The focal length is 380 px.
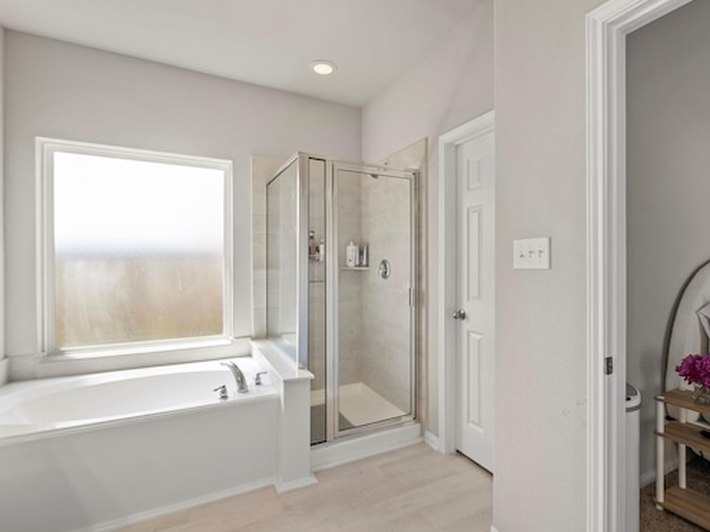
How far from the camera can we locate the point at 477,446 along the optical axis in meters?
2.30

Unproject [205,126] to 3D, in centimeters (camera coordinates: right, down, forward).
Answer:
(-113, -108, 304)

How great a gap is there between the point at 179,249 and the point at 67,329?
0.89 metres

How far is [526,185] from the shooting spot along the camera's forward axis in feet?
4.71

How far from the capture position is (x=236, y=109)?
3131mm

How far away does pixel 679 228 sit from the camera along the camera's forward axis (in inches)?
77.1

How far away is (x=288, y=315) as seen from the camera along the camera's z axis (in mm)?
2679

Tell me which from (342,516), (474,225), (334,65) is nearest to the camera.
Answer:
(342,516)

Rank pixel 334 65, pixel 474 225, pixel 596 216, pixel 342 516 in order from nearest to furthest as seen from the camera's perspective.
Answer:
pixel 596 216 < pixel 342 516 < pixel 474 225 < pixel 334 65

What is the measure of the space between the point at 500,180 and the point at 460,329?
1.19m

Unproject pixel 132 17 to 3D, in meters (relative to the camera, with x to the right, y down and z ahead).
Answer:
(-1.30, -1.47, 2.37)

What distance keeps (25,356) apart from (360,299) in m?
2.17

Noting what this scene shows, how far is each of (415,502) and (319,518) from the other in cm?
49

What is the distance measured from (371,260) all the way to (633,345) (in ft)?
5.41

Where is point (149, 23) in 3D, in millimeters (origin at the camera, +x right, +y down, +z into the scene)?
(-1227, -1468, 2419)

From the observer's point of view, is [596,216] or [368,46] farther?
[368,46]

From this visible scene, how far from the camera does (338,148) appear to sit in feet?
11.3

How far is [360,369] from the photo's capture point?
2.67m

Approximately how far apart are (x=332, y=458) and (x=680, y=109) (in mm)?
2861

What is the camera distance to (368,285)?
271 centimetres

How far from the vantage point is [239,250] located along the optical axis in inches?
124

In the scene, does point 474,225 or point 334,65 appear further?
point 334,65

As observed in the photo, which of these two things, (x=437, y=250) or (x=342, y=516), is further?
(x=437, y=250)
